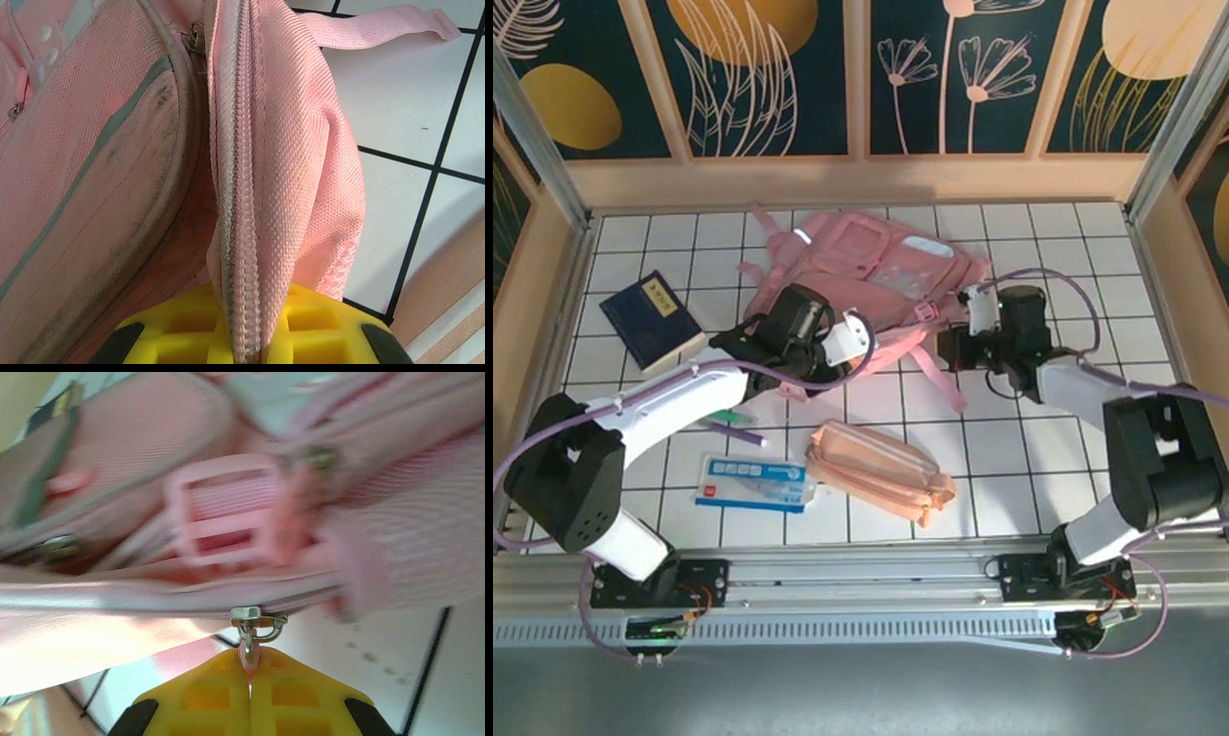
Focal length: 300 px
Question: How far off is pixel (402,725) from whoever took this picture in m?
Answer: Maybe 0.141 m.

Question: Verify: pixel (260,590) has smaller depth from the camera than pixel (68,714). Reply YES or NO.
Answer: YES

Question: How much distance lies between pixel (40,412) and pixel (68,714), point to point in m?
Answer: Roughly 0.511 m.

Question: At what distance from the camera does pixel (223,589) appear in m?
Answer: Around 0.081 m.

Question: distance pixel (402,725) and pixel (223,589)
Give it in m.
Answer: Estimated: 0.124 m.

